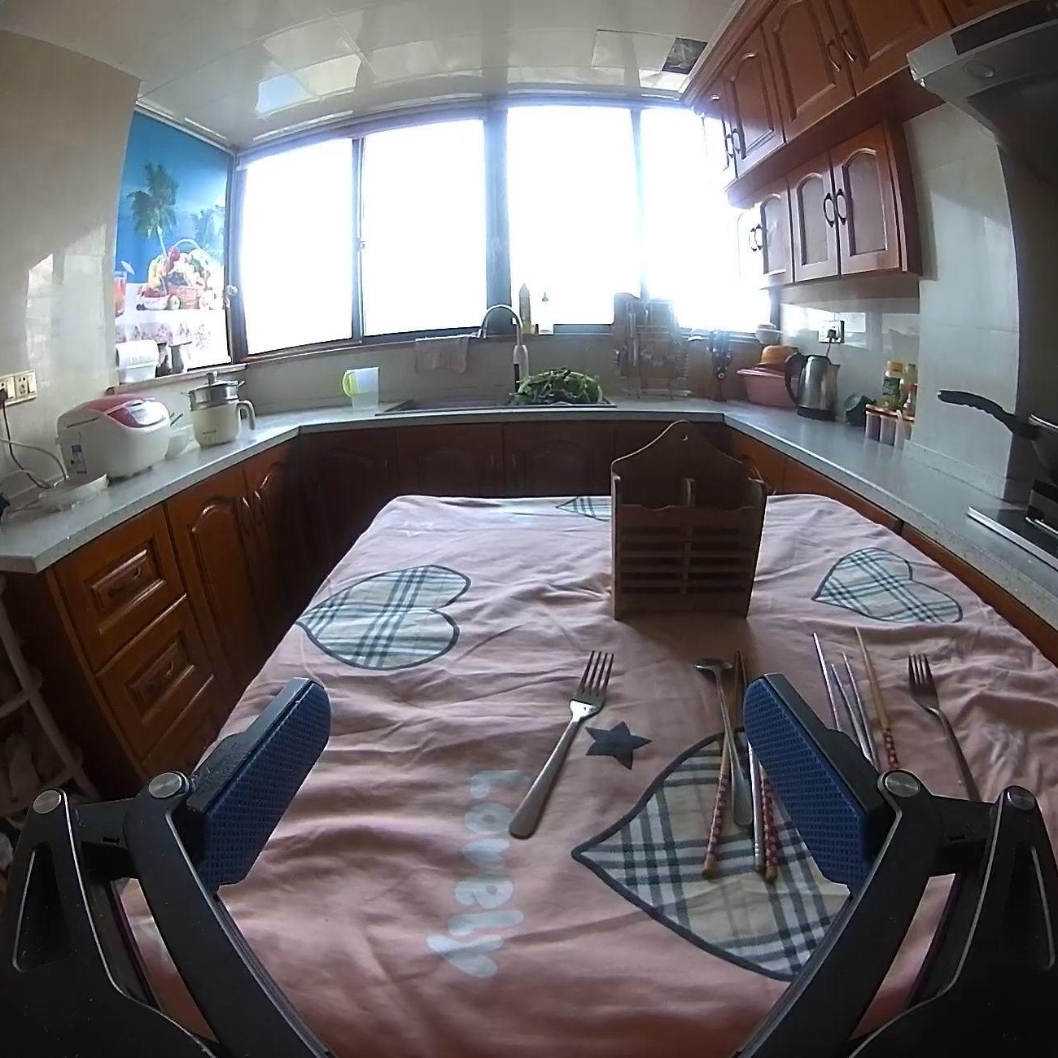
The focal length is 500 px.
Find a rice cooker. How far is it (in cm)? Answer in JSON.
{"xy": [115, 432], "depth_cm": 88.0}
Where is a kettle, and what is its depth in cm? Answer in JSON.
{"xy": [815, 387], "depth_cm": 147.1}
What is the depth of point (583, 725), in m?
0.340
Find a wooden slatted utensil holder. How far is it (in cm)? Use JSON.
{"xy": [688, 534], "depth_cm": 45.0}
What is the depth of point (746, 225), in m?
1.632
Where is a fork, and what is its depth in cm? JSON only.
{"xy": [568, 741], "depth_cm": 32.4}
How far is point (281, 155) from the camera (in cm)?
175.7
